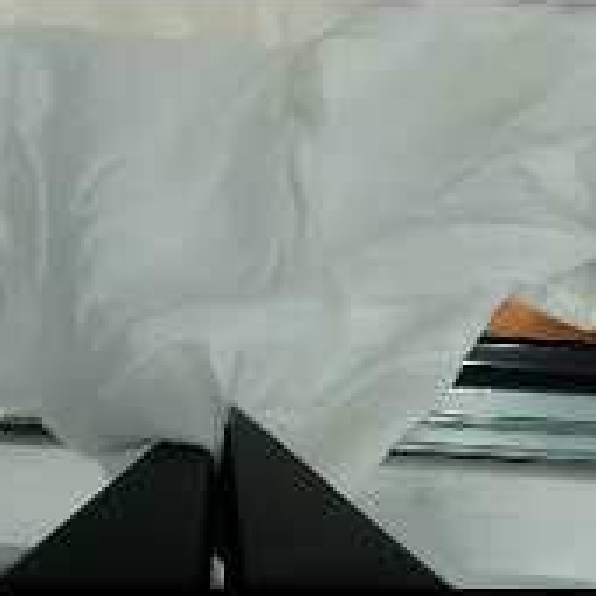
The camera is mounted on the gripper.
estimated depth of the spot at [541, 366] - 426 mm
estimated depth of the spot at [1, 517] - 431 mm
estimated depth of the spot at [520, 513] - 445 mm
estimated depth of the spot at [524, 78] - 373 mm
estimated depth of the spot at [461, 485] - 439 mm
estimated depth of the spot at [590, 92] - 375 mm
